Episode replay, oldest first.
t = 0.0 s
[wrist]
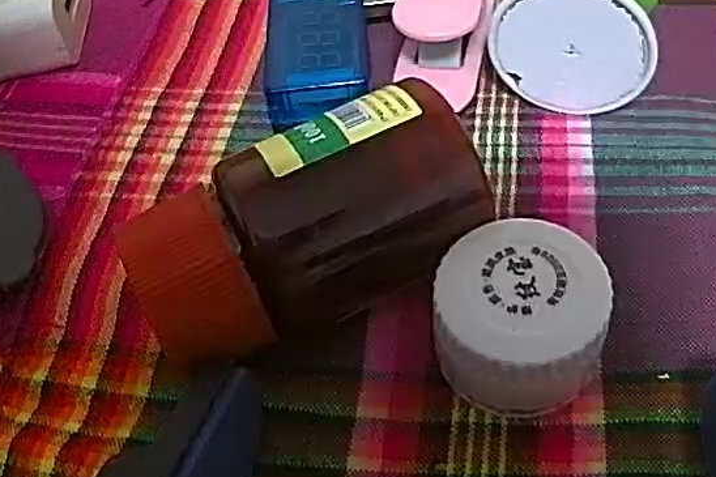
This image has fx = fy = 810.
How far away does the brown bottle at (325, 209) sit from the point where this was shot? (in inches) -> 5 in
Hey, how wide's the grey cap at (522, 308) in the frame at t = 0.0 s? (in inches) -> 1 in
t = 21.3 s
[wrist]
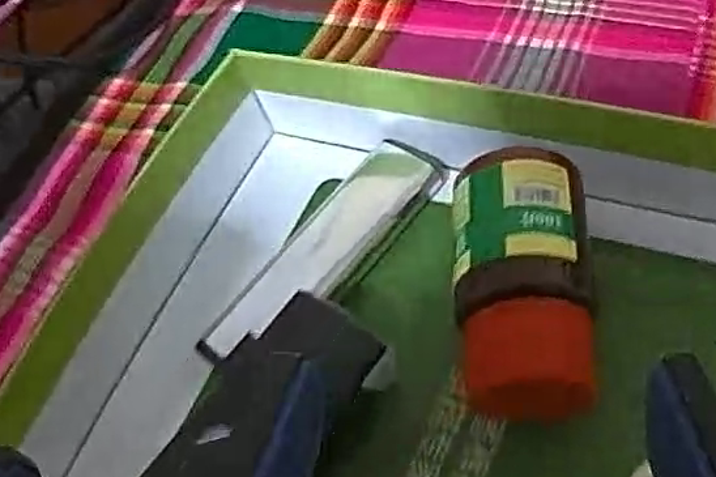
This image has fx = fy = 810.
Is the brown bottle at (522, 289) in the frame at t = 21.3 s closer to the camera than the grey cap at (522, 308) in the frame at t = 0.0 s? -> no
